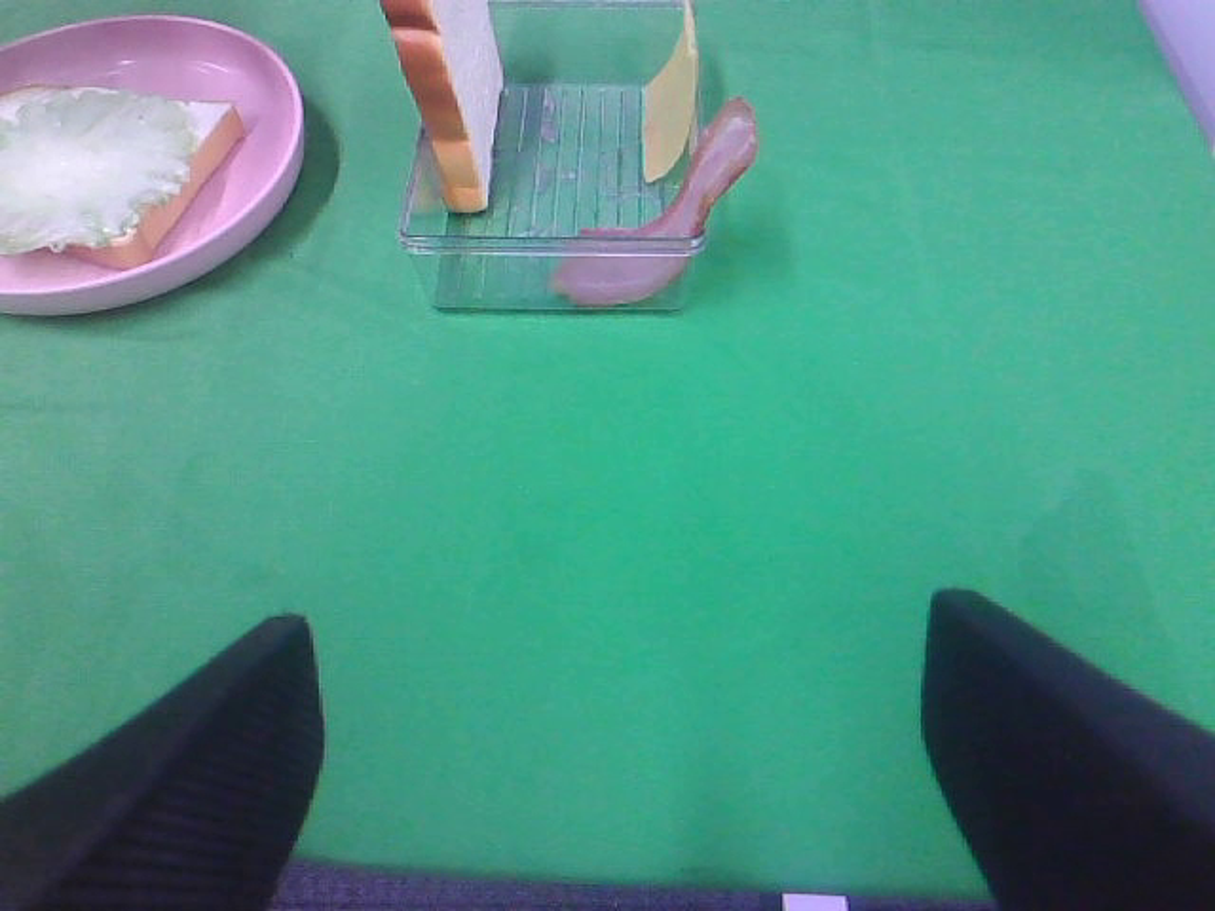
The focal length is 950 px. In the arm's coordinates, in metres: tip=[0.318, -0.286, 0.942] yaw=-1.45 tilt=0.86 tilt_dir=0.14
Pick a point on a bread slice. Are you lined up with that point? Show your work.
Bread slice: pixel (445, 38)
Spot straight below the gripper: (605, 834)
Offset right in the picture: about -0.066 m
Offset up in the picture: about 0.302 m
Picture right, in the arm's axes = (cos(yaw), sin(yaw)) = (cos(-1.45), sin(-1.45)) = (0.121, -0.993)
Picture up, in the arm's axes = (-sin(yaw), cos(yaw)) = (0.993, 0.121)
Move = offset right * picture right + offset up * picture up = -0.066 * (0.121, -0.993) + 0.302 * (0.993, 0.121) = (0.292, 0.102) m
Goal = tip + move = (0.318, -0.286) + (0.292, 0.102) = (0.610, -0.184) m
Distance to move = sqrt(0.292^2 + 0.102^2) = 0.309 m
Lined up (within 0.02 m)? 0.309 >= 0.02, so no
